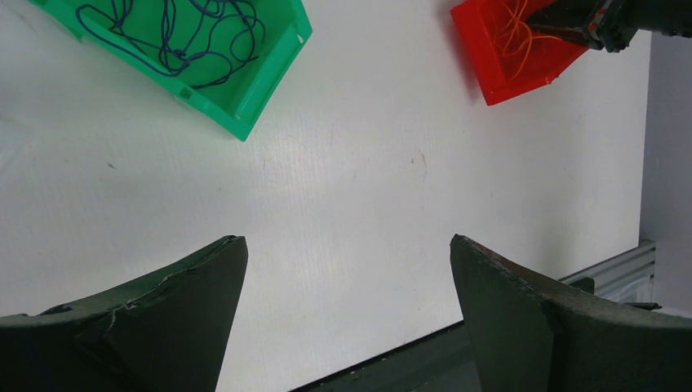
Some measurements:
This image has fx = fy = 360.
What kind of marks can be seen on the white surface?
The white surface has a few small dark scuffs or scratches.
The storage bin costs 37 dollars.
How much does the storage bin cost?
37 dollars
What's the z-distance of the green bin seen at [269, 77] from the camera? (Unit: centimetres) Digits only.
30.1
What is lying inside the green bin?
A tangled dark blue cord is lying inside the green bin.
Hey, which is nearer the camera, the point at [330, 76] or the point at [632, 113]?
point at [330, 76]
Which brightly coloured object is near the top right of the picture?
It is a red bin with an orange cord in it.
